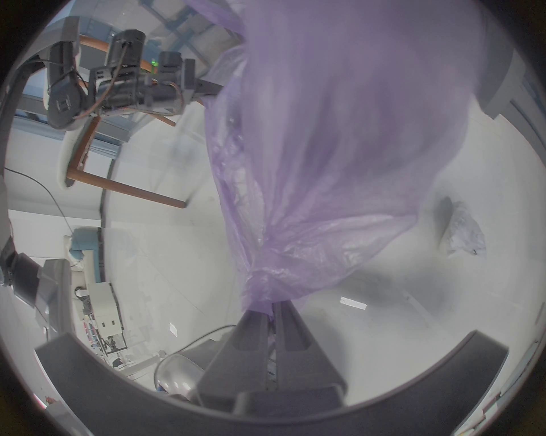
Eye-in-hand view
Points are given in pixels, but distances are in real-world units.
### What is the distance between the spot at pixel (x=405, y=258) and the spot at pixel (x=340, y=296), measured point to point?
0.154 m

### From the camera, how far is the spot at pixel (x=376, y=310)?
0.232 m

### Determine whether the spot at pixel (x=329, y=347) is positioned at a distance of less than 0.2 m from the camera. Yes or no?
no

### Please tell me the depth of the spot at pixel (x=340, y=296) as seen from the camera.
0.268 m

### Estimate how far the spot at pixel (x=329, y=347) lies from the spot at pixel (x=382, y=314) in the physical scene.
0.139 m

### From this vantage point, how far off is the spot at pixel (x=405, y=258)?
0.225 m

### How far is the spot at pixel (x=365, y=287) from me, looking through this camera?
0.250 m

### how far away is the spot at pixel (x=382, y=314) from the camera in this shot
0.225 m

